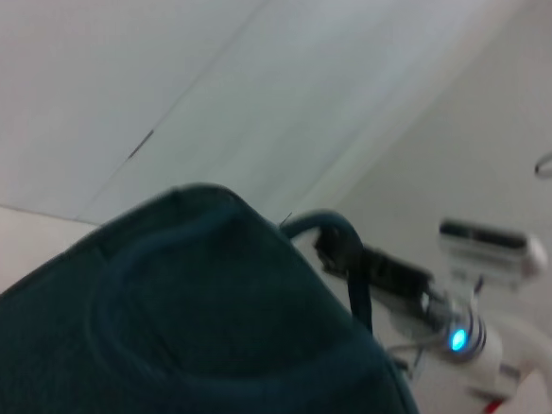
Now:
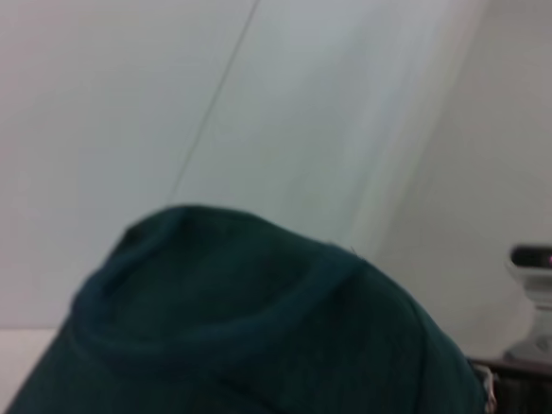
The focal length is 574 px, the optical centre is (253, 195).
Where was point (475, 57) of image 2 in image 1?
[490, 62]
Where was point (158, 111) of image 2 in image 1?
[181, 40]
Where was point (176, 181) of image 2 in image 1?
[175, 111]
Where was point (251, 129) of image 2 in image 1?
[263, 79]
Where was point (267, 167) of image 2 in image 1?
[264, 118]
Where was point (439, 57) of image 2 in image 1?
[458, 53]
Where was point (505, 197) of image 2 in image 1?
[465, 204]
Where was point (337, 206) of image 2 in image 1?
[313, 167]
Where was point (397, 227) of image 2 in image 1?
[358, 199]
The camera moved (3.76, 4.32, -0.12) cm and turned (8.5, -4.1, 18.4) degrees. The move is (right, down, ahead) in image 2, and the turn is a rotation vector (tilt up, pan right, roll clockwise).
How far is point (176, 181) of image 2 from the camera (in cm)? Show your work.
Same point in image 1: (175, 111)
Lens distortion: small
Without the rotation = (175, 111) rotated by (-8.5, 4.1, -18.4) degrees = (208, 218)
Disparity in y = 218 - 181 = 37 px
Pixels from centre = 218 - 195 = 23 px
Depth = (focal length · move down - pixels from centre · move ahead) / disparity = (574 · 4.32 - 23 · (-0.12)) / 37 = (2479.68 - (-2.76)) / 37 = 2482.44 / 37 = 67.1 cm
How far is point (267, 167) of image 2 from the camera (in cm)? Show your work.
Same point in image 1: (264, 118)
Lens distortion: small
Without the rotation = (264, 118) rotated by (-8.5, 4.1, -18.4) degrees = (293, 196)
Disparity in y = 196 - 167 = 29 px
Pixels from centre = 196 - 195 = 1 px
Depth = (focal length · move down - pixels from centre · move ahead) / disparity = (574 · 4.32 - 1 · (-0.12)) / 29 = (2479.68 - (-0.12)) / 29 = 2479.8 / 29 = 85.5 cm
